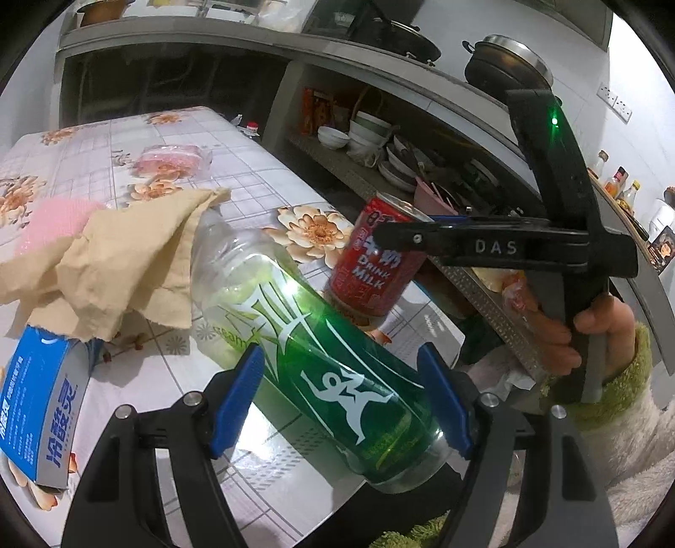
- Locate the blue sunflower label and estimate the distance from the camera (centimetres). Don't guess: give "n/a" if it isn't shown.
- n/a
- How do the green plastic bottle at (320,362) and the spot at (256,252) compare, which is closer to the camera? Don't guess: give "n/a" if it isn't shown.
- The green plastic bottle at (320,362) is nearer the lens.
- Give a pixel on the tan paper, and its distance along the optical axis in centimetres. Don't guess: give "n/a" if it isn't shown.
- (122,261), 9.4 cm
